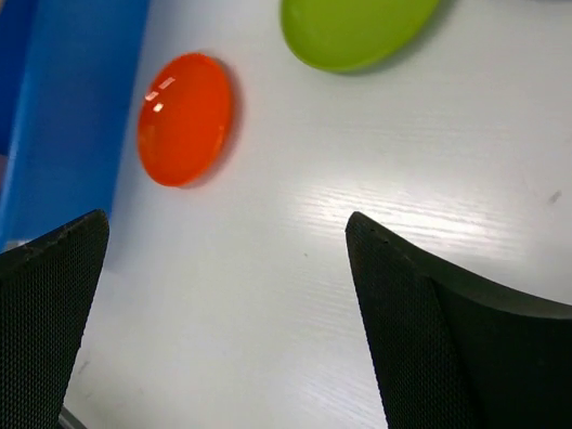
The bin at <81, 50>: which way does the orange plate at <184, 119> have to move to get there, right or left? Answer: left
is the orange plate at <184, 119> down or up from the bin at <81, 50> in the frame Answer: down
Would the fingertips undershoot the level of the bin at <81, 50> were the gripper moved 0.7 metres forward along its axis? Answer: no
